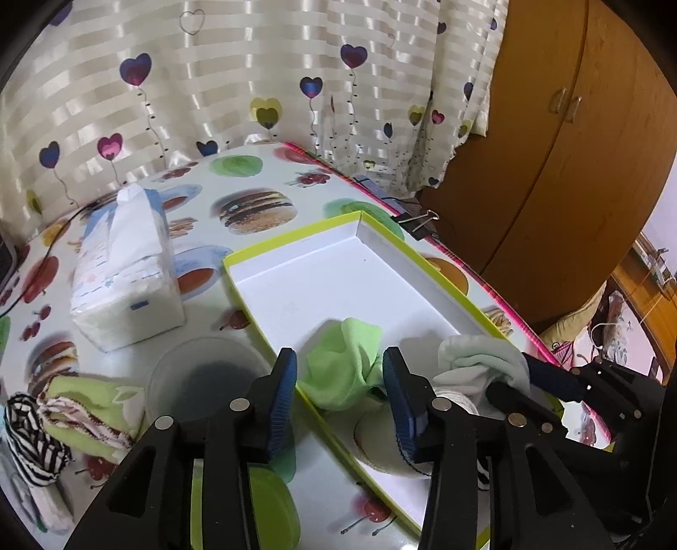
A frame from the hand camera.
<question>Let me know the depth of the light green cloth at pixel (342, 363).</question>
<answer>About 0.147 metres</answer>
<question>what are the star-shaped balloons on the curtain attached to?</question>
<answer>they're hearts, not stars</answer>
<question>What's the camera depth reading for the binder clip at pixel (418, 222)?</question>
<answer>About 0.328 metres</answer>
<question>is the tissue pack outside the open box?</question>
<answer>Yes, it's sitting on the table outside the box.</answer>
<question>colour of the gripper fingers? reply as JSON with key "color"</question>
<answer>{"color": "black"}</answer>
